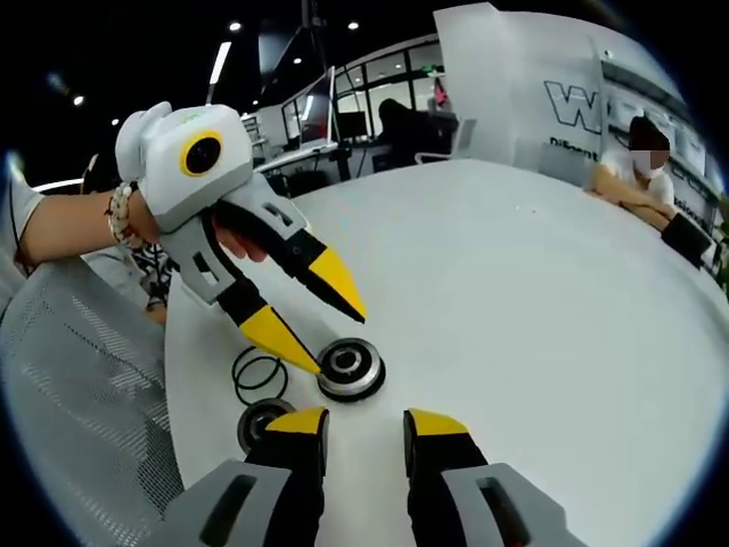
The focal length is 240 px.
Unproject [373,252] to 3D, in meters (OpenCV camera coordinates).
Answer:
(0.007, -0.045, 0.286)

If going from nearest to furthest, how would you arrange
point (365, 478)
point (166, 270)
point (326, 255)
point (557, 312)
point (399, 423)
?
point (365, 478) < point (399, 423) < point (326, 255) < point (557, 312) < point (166, 270)

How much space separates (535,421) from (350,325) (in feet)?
0.515

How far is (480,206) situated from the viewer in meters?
0.391

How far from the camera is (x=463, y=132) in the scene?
1.491m

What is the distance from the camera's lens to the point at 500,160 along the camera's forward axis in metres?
1.858

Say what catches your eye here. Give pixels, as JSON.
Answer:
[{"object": "white wall panel", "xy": [573, 105]}]

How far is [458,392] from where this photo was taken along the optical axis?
5.34 inches

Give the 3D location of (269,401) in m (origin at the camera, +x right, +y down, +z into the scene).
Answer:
(-0.058, 0.066, 0.124)

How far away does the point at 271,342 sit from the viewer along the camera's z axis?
11.9 cm

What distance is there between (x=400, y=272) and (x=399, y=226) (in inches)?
4.85

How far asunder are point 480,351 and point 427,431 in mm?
98

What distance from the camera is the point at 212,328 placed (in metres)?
0.207

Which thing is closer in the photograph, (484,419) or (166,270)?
(484,419)

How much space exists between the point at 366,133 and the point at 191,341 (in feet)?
9.578

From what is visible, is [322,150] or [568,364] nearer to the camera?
[568,364]

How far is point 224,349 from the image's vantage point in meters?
0.184

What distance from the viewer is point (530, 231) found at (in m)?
0.301
